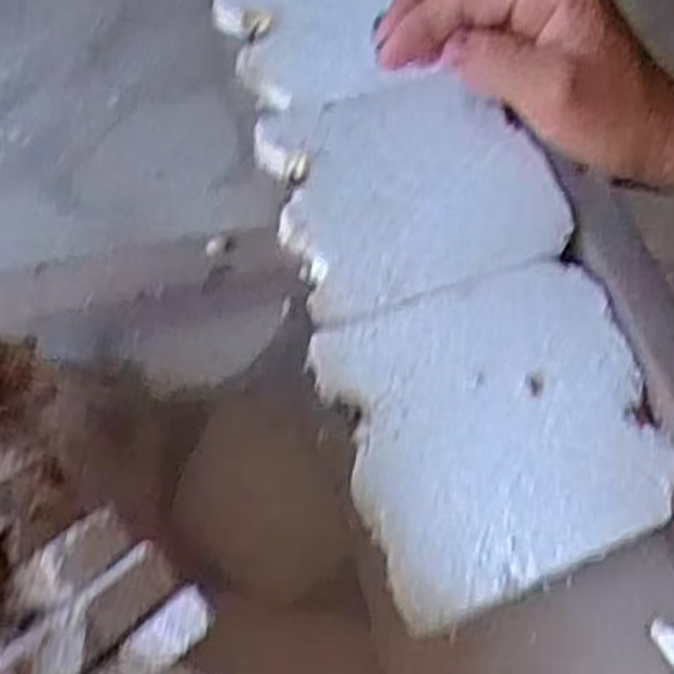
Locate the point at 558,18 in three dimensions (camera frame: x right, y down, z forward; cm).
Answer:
(8.2, -11.8, 36.2)

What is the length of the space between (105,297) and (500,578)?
0.583ft

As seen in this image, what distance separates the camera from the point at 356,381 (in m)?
0.34

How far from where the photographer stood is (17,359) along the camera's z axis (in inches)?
12.15

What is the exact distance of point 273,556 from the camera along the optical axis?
361mm

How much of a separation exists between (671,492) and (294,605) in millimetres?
137

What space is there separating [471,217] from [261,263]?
8.2 centimetres

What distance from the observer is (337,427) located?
34.2 cm

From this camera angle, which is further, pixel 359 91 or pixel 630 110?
pixel 359 91

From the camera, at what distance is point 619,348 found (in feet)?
1.11

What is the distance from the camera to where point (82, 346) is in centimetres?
37.1

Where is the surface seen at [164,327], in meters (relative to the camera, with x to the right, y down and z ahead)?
(-0.065, -0.004, 0.376)

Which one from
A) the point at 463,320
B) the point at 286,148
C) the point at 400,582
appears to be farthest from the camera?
the point at 286,148

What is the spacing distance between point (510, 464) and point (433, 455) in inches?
1.00

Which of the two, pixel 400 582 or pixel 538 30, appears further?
pixel 538 30

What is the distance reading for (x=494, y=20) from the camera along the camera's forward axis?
1.234 feet

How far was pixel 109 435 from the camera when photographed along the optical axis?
0.37m

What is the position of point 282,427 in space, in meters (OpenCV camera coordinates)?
(-0.020, 0.034, 0.375)

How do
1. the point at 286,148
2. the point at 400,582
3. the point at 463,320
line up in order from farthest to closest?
the point at 286,148, the point at 463,320, the point at 400,582

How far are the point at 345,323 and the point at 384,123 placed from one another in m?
0.10

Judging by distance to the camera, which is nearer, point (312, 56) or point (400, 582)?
point (400, 582)

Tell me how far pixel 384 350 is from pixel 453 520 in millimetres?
66

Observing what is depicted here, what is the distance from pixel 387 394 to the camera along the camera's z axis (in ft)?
1.10
